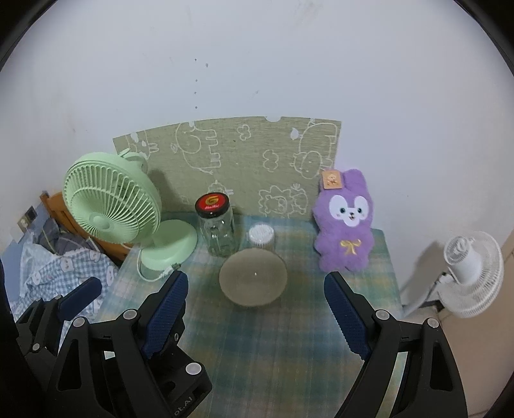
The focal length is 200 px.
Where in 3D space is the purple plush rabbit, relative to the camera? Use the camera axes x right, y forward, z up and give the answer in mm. 180, 369, -11
